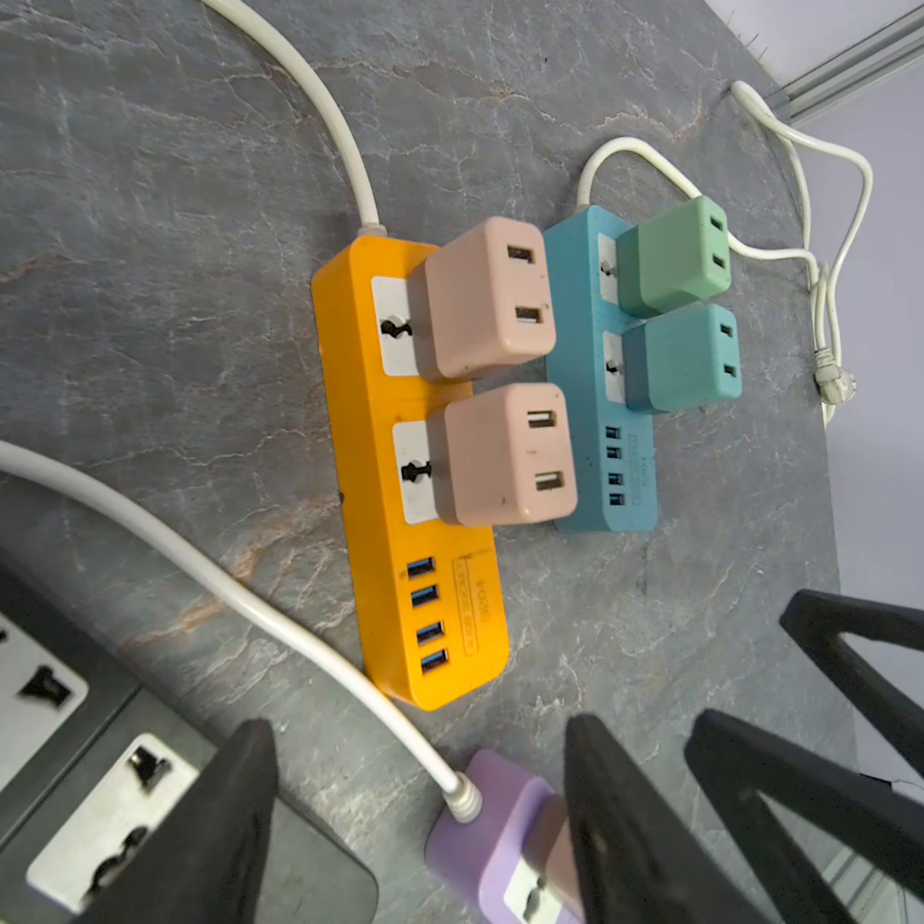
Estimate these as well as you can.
[INFO] the teal plug at column 681, row 351 sideways distance from gripper (millimeters): right: 131
[INFO] range to the orange power strip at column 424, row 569 from gripper tips (millimeters): 96
[INFO] the teal plug at column 681, row 351 forward separation from the fingertips along the gripper's pointing direction (millimeters): 177
